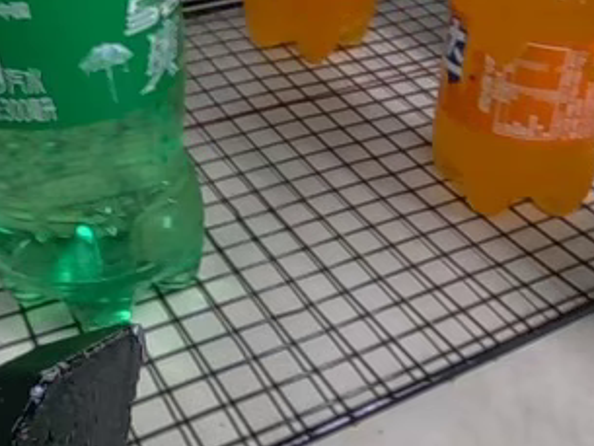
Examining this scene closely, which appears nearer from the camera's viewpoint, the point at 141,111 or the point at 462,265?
the point at 141,111

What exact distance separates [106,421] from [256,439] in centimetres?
10.4

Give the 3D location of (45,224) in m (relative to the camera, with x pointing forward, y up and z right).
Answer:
(0.199, -0.001, -0.063)

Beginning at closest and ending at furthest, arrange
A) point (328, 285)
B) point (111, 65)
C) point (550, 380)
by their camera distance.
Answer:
point (111, 65) → point (550, 380) → point (328, 285)

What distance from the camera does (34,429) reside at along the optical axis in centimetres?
7.0

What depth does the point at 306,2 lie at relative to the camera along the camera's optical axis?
13.40 inches

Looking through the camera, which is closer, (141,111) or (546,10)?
(141,111)

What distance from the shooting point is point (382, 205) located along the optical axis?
270 mm

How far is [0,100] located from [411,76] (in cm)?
21.4

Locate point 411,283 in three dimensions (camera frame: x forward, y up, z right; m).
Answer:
(0.237, -0.019, 0.036)

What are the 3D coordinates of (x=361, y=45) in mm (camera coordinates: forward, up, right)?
(376, 84, 31)

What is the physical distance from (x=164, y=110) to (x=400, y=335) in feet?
0.293

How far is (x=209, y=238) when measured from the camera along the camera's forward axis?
25.7cm

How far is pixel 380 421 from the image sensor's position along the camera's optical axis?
0.630ft

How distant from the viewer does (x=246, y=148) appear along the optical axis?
0.301 metres

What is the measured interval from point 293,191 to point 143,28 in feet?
0.358

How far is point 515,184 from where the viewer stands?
0.256 m

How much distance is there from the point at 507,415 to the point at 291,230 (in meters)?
0.099

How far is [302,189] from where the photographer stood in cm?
27.9

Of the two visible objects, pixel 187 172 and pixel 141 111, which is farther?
pixel 187 172

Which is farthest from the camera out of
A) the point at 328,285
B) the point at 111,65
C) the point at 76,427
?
the point at 328,285

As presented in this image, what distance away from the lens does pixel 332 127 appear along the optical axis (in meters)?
0.314

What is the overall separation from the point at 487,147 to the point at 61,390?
7.80 inches
